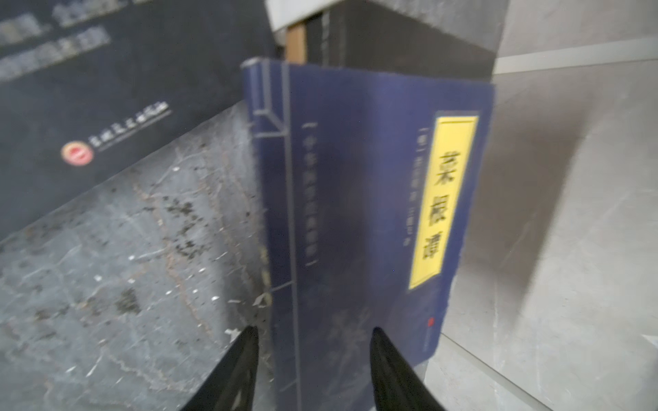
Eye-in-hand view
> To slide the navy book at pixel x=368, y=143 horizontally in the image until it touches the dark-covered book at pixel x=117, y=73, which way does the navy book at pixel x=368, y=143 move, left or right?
Left.
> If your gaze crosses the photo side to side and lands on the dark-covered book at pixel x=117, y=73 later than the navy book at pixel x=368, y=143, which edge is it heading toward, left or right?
Left.
